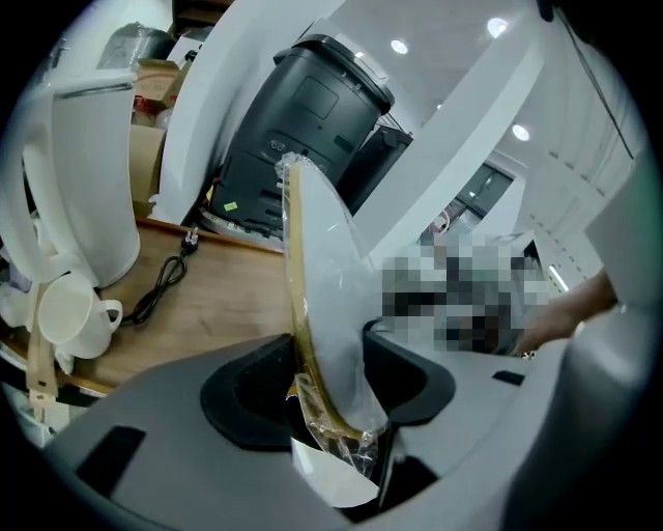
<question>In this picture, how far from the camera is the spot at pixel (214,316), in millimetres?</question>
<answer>204 mm</answer>
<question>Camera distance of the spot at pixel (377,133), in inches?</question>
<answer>34.4 in</answer>
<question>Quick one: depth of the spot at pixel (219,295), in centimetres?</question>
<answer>22.9 cm</answer>
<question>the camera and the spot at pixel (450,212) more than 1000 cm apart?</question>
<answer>no</answer>
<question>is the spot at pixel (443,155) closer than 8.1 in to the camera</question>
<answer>no</answer>
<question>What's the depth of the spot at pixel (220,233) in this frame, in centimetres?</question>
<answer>68.9 cm</answer>
